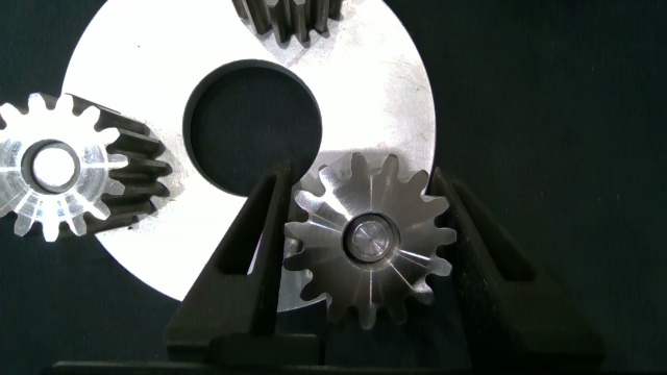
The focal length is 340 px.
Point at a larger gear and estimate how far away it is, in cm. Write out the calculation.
Pixel: (371, 238)
Endpoints: (371, 170), (371, 327)
Span in pixels = 327 − 170 = 157 px
True span ≈ 4.4 cm
Depth = focal length × true span / span in pixels = 340 × 4.4 / 157 = 9.5 cm
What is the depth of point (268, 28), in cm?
12.3
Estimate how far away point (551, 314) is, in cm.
7.0
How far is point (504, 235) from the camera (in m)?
0.089
